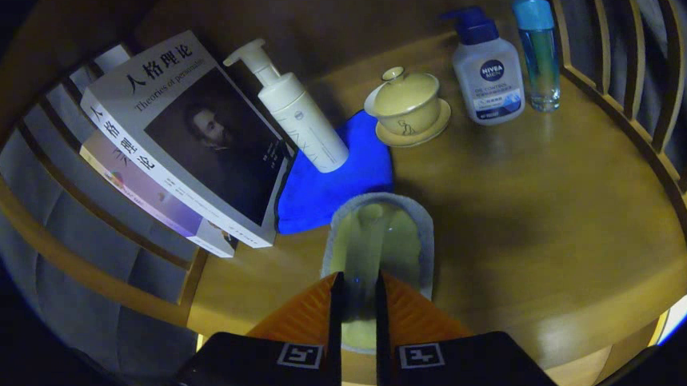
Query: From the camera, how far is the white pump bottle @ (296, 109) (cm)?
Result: 22.6
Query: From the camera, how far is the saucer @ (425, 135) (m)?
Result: 0.239
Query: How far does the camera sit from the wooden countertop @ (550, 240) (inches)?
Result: 5.3
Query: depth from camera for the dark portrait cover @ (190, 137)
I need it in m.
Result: 0.209
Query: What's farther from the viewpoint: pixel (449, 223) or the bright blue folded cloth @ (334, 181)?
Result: bright blue folded cloth @ (334, 181)
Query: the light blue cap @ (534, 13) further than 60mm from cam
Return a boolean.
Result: True
